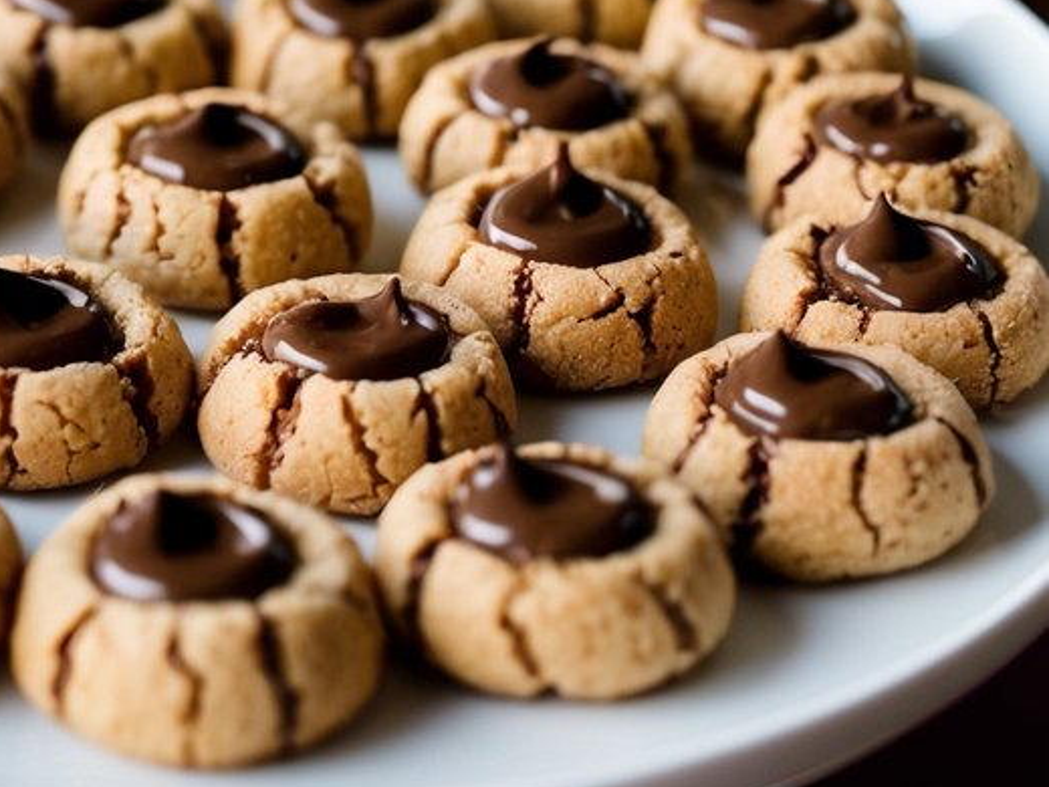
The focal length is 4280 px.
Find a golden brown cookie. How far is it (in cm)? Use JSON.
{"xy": [196, 624], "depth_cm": 55.1}
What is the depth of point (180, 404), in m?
0.607
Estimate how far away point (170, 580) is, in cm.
55.8
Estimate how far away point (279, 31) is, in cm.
69.0
